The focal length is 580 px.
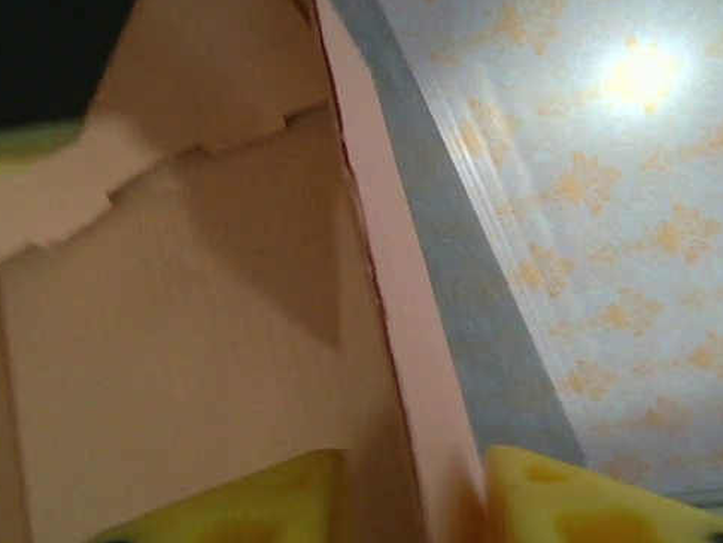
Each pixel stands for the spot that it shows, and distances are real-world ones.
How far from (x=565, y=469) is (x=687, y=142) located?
0.433 meters

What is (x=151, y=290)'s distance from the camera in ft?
0.519

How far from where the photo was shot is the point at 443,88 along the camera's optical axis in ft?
1.497

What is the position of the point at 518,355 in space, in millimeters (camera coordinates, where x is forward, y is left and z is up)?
(514, -140, -75)

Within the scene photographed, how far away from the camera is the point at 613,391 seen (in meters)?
0.585

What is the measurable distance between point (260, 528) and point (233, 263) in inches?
3.52

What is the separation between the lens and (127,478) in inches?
6.11

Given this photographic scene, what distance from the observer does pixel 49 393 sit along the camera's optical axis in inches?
6.42

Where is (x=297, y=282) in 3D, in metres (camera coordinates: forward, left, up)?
(0.149, 0.016, -0.003)

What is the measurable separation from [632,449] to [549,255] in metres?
0.270

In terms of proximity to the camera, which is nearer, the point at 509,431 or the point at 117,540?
the point at 117,540

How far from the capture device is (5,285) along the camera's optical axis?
168mm

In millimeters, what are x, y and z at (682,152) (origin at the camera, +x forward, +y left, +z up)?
(433, -251, 93)

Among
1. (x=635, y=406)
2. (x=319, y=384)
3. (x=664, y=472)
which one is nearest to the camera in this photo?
(x=319, y=384)

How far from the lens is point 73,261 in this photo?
16.5 centimetres

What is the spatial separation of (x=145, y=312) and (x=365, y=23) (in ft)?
0.992

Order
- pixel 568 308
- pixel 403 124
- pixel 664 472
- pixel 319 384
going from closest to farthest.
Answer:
1. pixel 319 384
2. pixel 403 124
3. pixel 568 308
4. pixel 664 472

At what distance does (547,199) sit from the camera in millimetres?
485

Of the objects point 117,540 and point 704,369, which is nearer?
point 117,540

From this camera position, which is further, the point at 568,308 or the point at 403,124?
the point at 568,308

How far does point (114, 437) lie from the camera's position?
6.18 inches

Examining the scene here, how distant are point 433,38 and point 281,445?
0.373m

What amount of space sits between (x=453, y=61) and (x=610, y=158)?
5.82 inches
